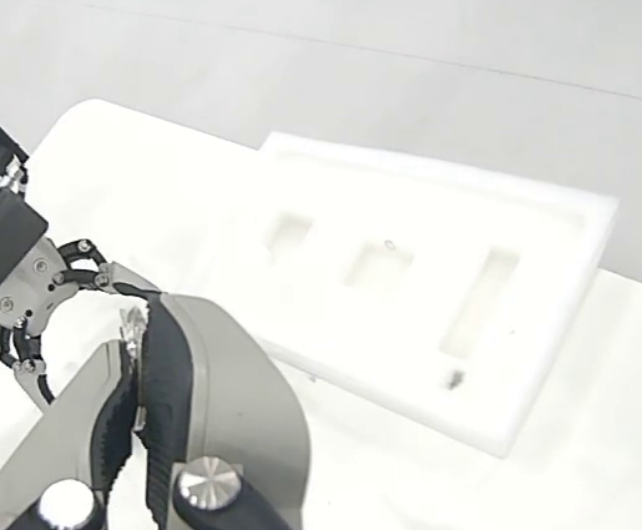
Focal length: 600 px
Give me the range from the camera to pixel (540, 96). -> Roughly 1.398 m from the viewpoint.
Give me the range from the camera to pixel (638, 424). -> Roughly 0.458 m from the viewpoint.
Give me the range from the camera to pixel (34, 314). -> Roughly 0.409 m from the viewpoint.
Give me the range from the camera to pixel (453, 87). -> Roughly 1.475 m from the viewpoint.
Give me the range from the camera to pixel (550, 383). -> Roughly 0.485 m from the viewpoint.
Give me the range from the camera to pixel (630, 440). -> Roughly 0.454 m from the viewpoint.
